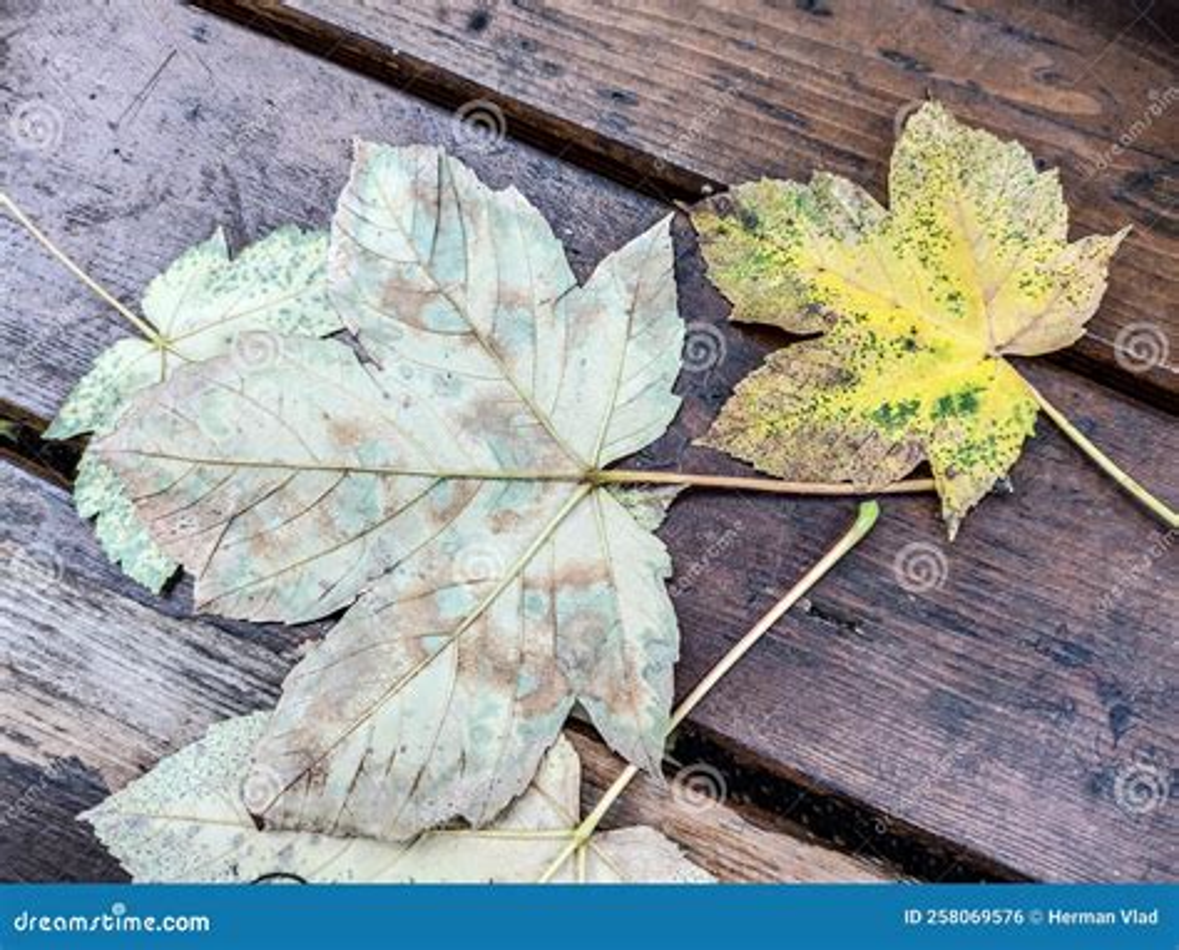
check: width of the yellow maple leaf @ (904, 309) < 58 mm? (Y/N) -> N
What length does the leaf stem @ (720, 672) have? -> around 117 mm
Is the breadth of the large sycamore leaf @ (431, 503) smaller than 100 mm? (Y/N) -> N
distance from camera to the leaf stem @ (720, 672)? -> around 534 mm
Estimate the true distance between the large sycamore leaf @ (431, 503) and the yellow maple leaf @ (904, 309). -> around 116 mm
